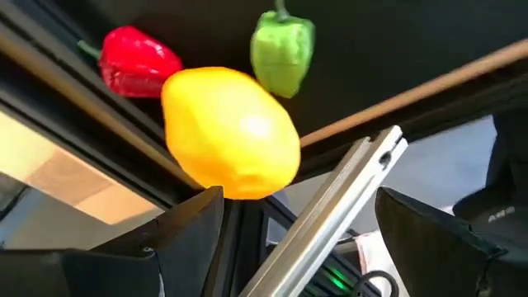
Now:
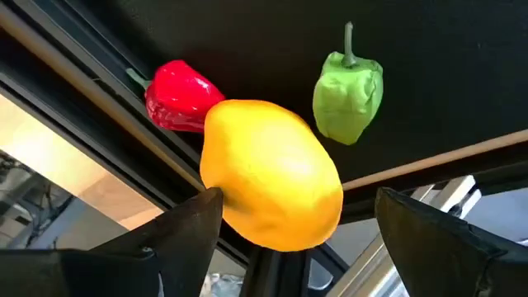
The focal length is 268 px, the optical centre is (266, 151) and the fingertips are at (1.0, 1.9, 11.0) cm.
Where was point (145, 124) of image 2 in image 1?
[100, 96]
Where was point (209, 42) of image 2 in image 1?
[156, 10]
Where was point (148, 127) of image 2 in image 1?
[103, 98]
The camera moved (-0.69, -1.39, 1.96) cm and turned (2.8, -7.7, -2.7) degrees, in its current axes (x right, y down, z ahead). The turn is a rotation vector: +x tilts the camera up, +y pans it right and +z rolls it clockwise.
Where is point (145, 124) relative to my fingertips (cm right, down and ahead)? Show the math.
Same point in image 1: (100, 96)
Lens distortion: small
Without the rotation = (100, 96) rotated by (-2.8, 7.7, 2.7) degrees = (150, 106)
Parallax in y = 106 - 124 = -18 px
Pixels from centre = 106 - 151 = -45 px
Depth = (focal length · move down - pixels from centre · move ahead) / parallax = (268 · (-1.39) - (-45) · 1.96) / (-18) = (-372.52 - (-88.2)) / (-18) = -284.32 / (-18) = 15.8 cm
Right of the camera = (x - centre x) · depth / focal length = (145 - 266) · 15.8 / 268 = -7.1 cm
Down from the camera = (y - centre y) · depth / focal length = (124 - 151) · 15.8 / 268 = -1.6 cm
Offset = (right, down, depth) - fingertips = (-7.1, -1.6, 15.8) - (1.0, 1.9, 11.0) = (-8.1, -3.5, 4.8) cm
Between the fingers? no
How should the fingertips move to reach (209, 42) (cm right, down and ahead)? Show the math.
Same point in image 1: (156, 10)
Lens distortion: small, but the point shifts too little to triangulate reliably
Estimated depth ≈ 12.4 cm
Right of the camera = (x - centre x) · depth / focal length = (209 - 266) · 12.4 / 268 = -2.6 cm
Down from the camera = (y - centre y) · depth / focal length = (42 - 151) · 12.4 / 268 = -5.0 cm
Offset = (right, down, depth) - fingertips = (-2.6, -5.0, 12.4) - (1.0, 1.9, 11.0) = (-3.6, -6.9, 1.4) cm
Between the fingers? no
